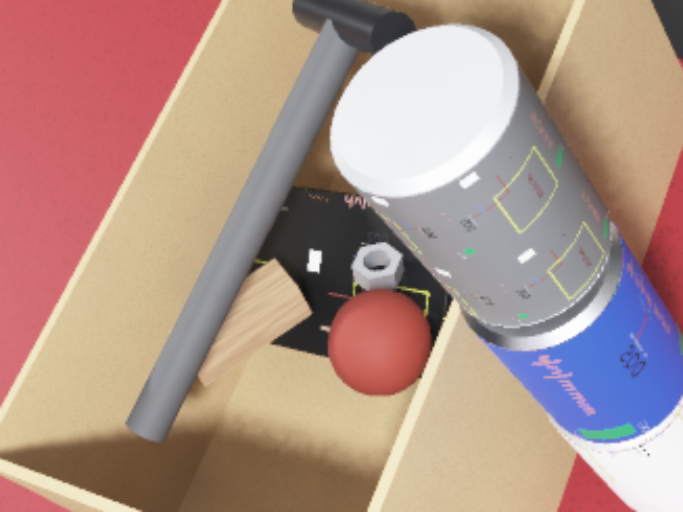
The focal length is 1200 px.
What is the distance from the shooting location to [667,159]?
741 mm

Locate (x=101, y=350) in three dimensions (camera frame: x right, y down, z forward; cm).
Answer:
(-14.4, 5.6, 73.6)

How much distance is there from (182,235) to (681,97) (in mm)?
328

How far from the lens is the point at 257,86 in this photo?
81.1 cm

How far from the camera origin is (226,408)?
0.832 m

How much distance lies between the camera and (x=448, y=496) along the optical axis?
58.3 cm

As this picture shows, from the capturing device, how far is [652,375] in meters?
0.525

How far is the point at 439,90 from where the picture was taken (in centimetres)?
41.9

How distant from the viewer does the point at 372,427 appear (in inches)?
30.15

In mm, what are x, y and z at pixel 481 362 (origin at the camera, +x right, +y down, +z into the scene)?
(69, 52, 591)

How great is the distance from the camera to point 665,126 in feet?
2.400

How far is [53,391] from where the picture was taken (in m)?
0.711

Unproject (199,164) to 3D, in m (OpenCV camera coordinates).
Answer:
(-0.091, -0.059, 0.778)
